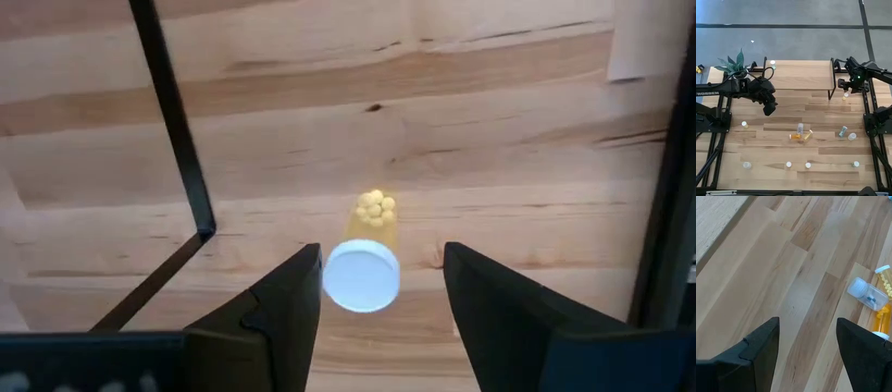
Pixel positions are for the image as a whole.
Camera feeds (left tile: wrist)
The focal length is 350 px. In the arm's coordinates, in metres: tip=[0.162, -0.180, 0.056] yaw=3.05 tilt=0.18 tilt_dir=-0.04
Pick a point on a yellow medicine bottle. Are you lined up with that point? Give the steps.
Yellow medicine bottle: pixel (361, 267)
Spot straight below the gripper: (402, 182)
Error right in the picture ≈ -0.009 m
Error up in the picture ≈ -0.009 m
Picture right, in the arm's axes = (cos(yaw), sin(yaw)) = (cos(3.05), sin(3.05)) = (-0.996, 0.091)
Picture up, in the arm's axes = (-sin(yaw), cos(yaw)) = (-0.091, -0.996)
Move = error right × picture right + error up × picture up = -0.009 × (-0.996, 0.091) + (-0.009) × (-0.091, -0.996) = (0.010, 0.008) m
Goal = tip + move = (0.162, -0.180) + (0.010, 0.008) = (0.172, -0.172) m
Distance to move = √(0.010² + 0.008²) = 0.013 m
Lined up (within 0.02 m)? 0.013 < 0.02, so yes
